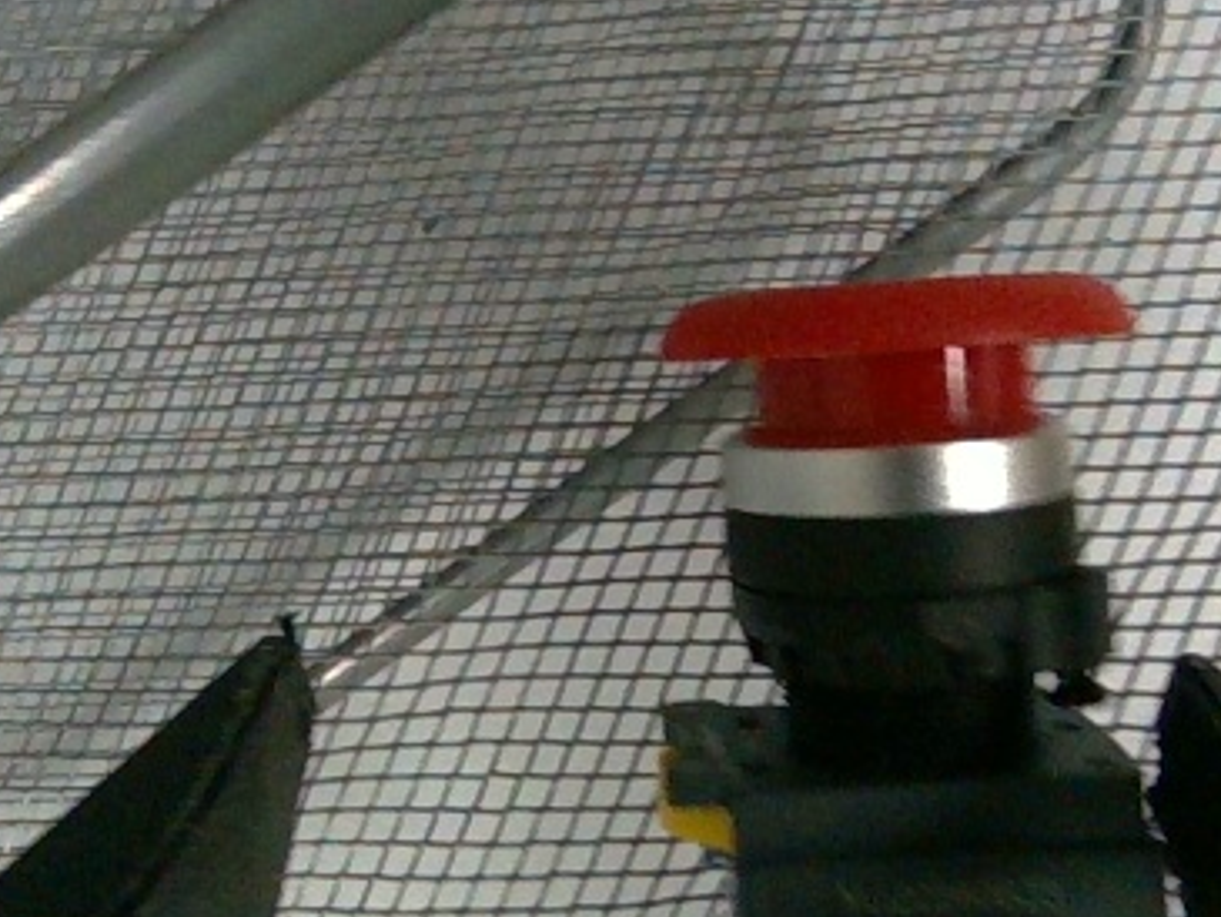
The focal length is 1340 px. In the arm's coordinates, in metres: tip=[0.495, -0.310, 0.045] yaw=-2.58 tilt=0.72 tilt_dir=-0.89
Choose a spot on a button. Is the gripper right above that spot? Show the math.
Button: pixel (901, 550)
Where the gripper would land: (707, 645)
Offset right in the picture ≈ 0.013 m
Offset up in the picture ≈ 0.007 m
Picture right, in the arm's axes = (cos(yaw), sin(yaw)) = (cos(-2.58), sin(-2.58)) = (-0.846, -0.533)
Picture up, in the arm's axes = (-sin(yaw), cos(yaw)) = (0.533, -0.846)
Move = offset right × picture right + offset up × picture up = 0.013 × (-0.846, -0.533) + 0.007 × (0.533, -0.846) = (-0.007, -0.013) m
New position = tip + move = (0.495, -0.310) + (-0.007, -0.013) = (0.488, -0.323) m
Distance to move = √((-0.007)² + (-0.013)²) = 0.015 m
Lined up (within 0.02 m)? 0.015 < 0.02, so yes
